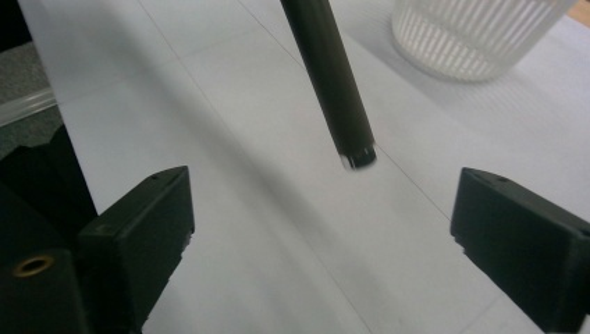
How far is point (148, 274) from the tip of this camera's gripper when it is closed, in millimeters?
62

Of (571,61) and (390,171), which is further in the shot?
(571,61)

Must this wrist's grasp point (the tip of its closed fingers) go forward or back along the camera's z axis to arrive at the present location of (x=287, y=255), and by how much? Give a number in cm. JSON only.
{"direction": "forward", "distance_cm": 8.5}

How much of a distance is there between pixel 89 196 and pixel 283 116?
17.4cm

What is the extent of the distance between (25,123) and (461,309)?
1.31m

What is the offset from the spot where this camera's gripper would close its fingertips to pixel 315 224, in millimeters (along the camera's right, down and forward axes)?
(6, 31, 95)

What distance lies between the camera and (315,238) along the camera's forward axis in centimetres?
20.3

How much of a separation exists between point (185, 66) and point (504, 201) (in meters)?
0.28

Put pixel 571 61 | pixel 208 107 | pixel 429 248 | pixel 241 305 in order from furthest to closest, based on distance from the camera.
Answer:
pixel 571 61 > pixel 208 107 > pixel 429 248 > pixel 241 305

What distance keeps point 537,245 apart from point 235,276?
16.2cm

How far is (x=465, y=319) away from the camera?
181 millimetres

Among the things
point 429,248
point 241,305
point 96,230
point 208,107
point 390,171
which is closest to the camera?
point 96,230

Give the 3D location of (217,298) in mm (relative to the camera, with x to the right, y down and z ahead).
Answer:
(-46, 80, 183)

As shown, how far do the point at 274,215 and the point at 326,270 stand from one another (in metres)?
0.05

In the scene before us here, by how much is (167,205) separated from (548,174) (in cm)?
27.7

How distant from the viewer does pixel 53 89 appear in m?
0.26

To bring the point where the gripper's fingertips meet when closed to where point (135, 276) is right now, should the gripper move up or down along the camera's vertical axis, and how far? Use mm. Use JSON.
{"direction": "down", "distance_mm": 16}

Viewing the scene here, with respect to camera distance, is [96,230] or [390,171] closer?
[96,230]

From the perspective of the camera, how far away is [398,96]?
0.27m

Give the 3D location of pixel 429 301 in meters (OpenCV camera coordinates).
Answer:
(0.084, 0.082, 0.185)

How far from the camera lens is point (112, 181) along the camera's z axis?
21.8cm

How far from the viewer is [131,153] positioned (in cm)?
23.1

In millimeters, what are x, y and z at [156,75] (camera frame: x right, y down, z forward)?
(-124, -83, 271)

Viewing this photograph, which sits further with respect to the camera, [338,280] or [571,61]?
[571,61]

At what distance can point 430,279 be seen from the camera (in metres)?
0.19

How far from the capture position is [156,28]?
0.30m

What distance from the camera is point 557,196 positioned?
0.22m
